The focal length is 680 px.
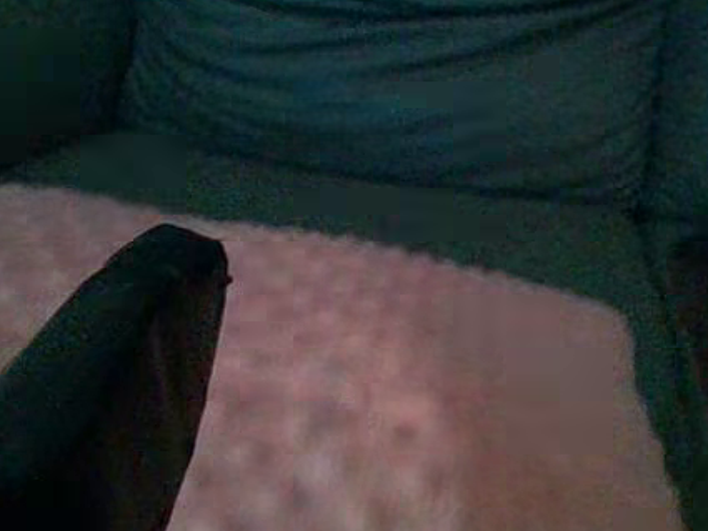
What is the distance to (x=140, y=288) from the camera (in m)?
0.08

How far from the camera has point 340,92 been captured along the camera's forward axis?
56.8 cm

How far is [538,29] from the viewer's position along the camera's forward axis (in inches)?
21.22

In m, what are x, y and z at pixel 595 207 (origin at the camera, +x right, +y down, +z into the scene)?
(0.209, -0.050, 0.571)

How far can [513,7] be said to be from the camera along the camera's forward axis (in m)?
0.54

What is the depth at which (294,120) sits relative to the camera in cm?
58.5

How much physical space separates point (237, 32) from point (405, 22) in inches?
5.76

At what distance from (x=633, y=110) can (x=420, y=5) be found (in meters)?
0.20

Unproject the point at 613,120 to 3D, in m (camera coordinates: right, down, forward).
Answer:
(0.222, -0.124, 0.557)

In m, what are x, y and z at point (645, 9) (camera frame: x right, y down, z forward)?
(0.248, -0.218, 0.544)

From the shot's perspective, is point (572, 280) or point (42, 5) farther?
point (42, 5)

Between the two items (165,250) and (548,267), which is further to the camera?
(548,267)

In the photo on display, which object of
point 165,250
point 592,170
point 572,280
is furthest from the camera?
point 592,170

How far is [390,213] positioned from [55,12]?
34.9 cm

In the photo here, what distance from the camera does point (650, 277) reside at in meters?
0.48

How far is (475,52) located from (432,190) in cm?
12.2

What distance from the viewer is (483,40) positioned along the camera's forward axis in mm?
543

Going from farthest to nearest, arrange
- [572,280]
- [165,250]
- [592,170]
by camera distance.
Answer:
1. [592,170]
2. [572,280]
3. [165,250]

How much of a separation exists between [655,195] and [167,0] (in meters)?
0.47

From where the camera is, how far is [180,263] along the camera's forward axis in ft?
0.28

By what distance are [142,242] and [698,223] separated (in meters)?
0.57

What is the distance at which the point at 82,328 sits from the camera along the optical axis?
73 mm

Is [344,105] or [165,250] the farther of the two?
[344,105]
